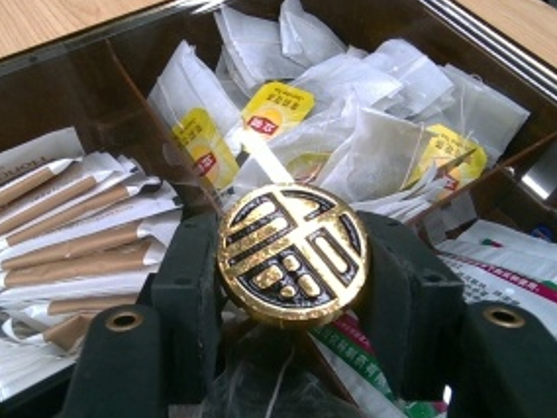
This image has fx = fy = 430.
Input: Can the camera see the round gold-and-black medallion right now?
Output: Yes
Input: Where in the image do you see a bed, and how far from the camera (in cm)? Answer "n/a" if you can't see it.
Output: n/a
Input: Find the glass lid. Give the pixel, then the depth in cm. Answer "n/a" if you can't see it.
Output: n/a
